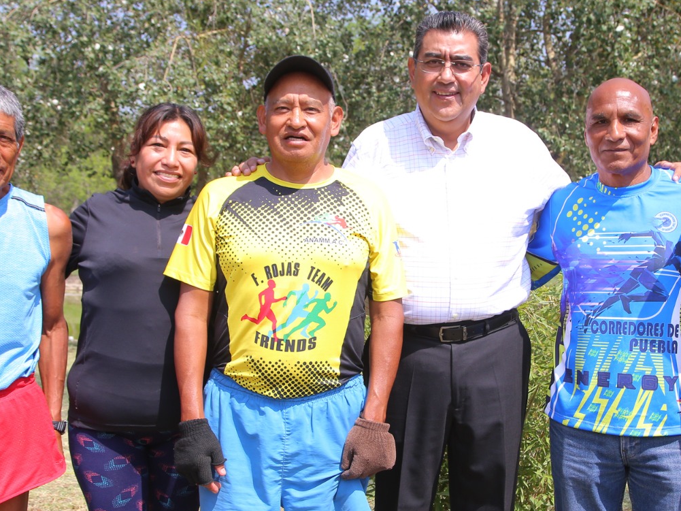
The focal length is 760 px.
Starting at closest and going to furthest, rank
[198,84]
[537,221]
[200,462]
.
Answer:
[200,462] < [537,221] < [198,84]

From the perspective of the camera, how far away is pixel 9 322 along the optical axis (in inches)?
106

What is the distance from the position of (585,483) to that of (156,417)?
5.11ft

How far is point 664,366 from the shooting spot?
2609 millimetres

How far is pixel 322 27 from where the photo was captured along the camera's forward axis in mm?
11033

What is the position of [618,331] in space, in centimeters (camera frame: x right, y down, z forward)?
(99, 27, 266)

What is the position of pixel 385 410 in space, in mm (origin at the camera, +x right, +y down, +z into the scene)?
(165, 568, 2767)

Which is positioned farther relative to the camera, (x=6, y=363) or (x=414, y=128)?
(x=414, y=128)

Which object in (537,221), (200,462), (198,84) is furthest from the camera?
(198,84)

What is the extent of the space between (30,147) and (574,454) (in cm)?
1060

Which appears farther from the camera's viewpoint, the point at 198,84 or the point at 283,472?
the point at 198,84

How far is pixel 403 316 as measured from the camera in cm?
286

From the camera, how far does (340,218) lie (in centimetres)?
269

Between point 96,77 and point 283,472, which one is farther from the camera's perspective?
point 96,77

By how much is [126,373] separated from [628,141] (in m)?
1.99

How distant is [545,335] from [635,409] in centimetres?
104

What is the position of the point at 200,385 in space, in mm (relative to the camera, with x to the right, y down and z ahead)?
(-480, 447, 2631)

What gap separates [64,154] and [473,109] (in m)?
10.8

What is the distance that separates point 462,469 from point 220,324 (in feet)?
3.76

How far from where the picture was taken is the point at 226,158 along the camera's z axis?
37.9 ft

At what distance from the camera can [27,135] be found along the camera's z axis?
1121 cm

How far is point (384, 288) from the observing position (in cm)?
273

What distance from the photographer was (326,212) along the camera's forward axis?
2.69 m
